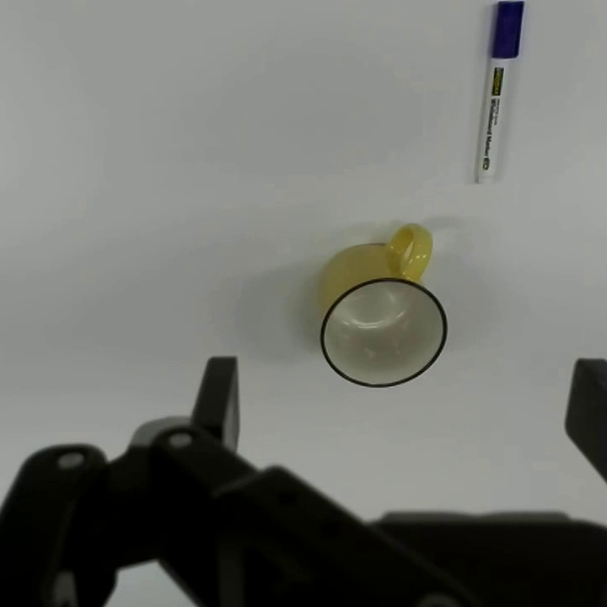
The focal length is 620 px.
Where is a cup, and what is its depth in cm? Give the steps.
Location: (384, 314)
Edges: (367, 244), (393, 385)
Size in the image = sqrt((393 - 367)^2 + (385 - 244)^2) = 143 px
Actual size ≈ 11.8 cm
Depth = focal length * actual size / size in the image = 620 * 11.8 / 143 = 51.2 cm
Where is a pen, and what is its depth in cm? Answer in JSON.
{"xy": [503, 43], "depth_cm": 44.7}
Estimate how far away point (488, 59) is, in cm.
46.4
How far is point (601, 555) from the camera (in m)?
0.089
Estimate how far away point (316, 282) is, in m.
0.545
